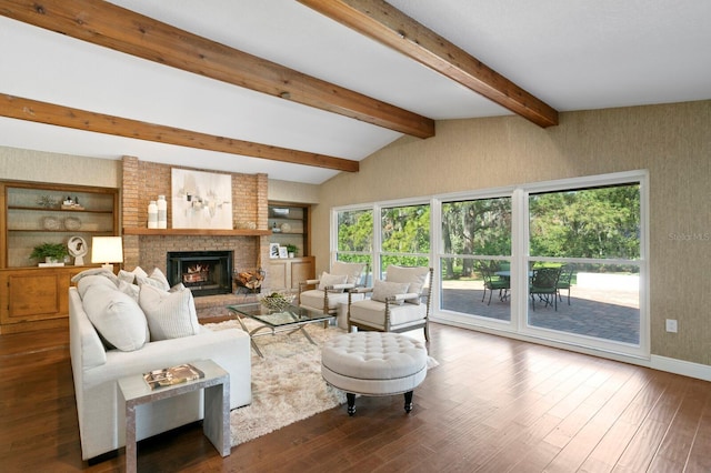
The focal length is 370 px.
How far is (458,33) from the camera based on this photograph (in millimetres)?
2672

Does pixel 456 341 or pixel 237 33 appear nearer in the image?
pixel 237 33

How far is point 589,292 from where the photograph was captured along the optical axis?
423cm

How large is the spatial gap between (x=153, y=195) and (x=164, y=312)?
4116 mm

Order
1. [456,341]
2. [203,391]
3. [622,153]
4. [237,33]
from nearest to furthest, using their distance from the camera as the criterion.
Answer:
[203,391] → [237,33] → [622,153] → [456,341]

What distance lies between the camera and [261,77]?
11.3 feet

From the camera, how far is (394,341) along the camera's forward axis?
308 cm

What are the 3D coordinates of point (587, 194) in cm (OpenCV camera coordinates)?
(267, -48, 421)

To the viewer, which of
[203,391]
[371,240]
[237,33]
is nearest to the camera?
[203,391]

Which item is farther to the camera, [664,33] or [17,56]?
[17,56]

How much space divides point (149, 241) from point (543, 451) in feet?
20.0

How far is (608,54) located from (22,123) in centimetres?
610

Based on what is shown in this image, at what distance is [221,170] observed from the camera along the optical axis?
6660mm

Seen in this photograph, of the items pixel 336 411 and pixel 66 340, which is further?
pixel 66 340

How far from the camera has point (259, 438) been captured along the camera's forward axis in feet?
7.72

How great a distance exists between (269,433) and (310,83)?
3.22 m

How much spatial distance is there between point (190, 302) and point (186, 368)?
60 cm

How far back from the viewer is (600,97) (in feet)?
11.8

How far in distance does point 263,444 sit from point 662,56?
3.76 m

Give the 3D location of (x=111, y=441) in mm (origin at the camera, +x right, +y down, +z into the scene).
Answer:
(-1434, 1205, 2152)

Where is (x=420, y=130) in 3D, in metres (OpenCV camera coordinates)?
(0.94, -1.53, 5.28)

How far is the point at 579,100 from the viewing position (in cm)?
376

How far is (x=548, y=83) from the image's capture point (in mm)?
3398
